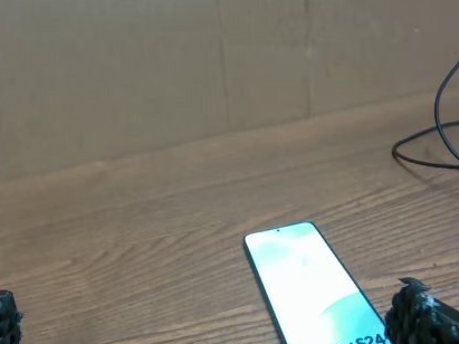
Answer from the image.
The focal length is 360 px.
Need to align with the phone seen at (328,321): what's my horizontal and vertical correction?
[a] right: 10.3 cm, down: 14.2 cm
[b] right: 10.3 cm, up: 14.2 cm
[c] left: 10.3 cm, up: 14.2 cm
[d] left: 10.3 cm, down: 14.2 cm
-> [a]
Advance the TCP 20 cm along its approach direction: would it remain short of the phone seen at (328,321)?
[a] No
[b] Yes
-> [a]
